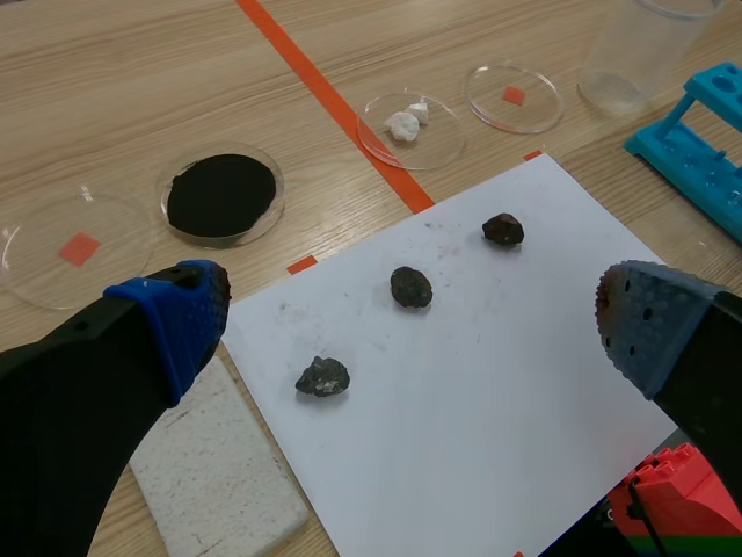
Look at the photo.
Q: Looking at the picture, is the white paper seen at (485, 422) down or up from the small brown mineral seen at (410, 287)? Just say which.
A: down
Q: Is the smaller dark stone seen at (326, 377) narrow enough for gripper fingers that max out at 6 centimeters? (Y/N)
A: Y.
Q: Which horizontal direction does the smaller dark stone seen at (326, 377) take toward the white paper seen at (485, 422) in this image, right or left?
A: right
